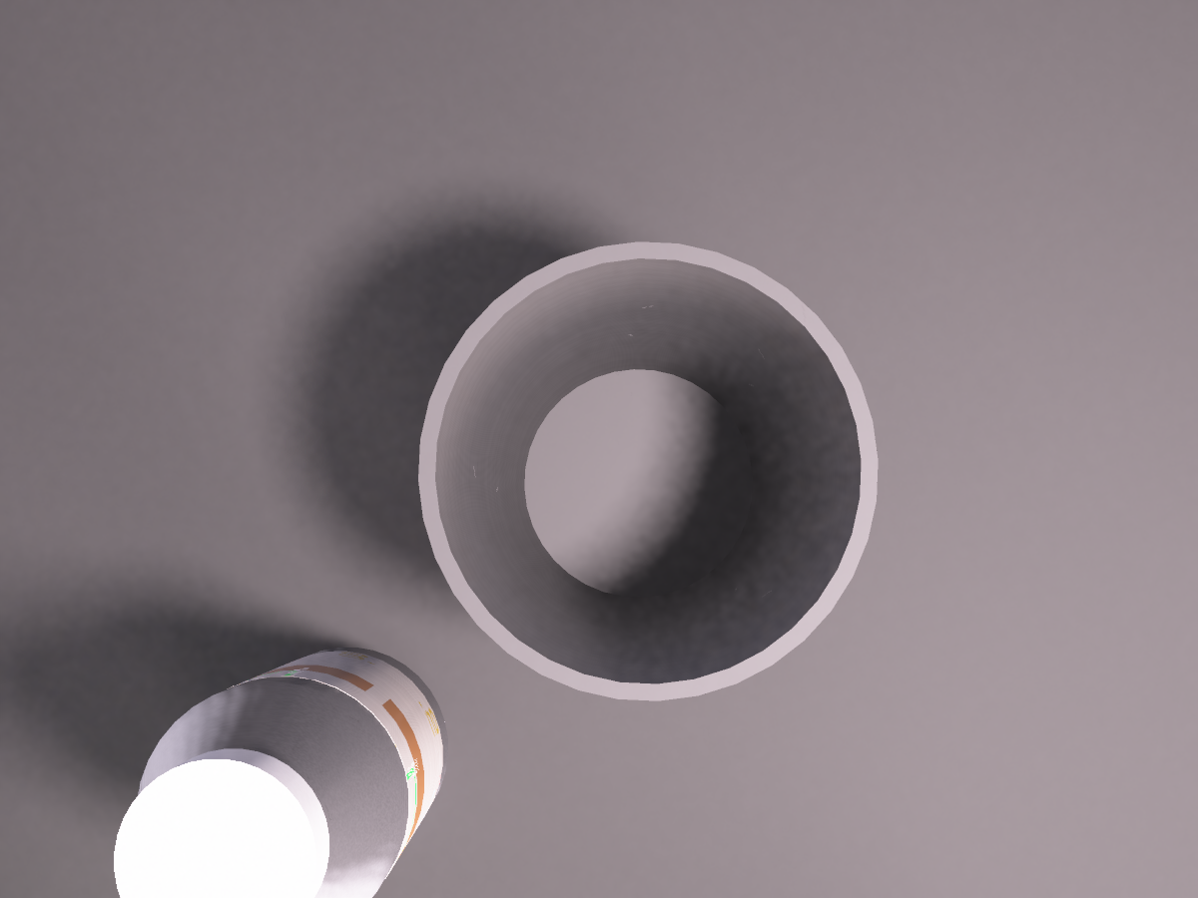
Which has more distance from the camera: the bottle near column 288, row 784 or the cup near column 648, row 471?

The cup, it's more distant.

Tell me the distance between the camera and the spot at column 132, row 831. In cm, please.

The spot at column 132, row 831 sits about 27.3 cm away.

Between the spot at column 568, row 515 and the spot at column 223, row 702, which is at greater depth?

Probably the spot at column 568, row 515.

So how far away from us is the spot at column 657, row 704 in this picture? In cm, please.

It's roughly 41.5 cm from the lens.

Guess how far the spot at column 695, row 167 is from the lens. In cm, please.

42.0 cm, roughly.

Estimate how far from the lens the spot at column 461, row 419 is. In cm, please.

Somewhere near 34.2 cm.

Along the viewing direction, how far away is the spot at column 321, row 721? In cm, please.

About 30.8 cm.

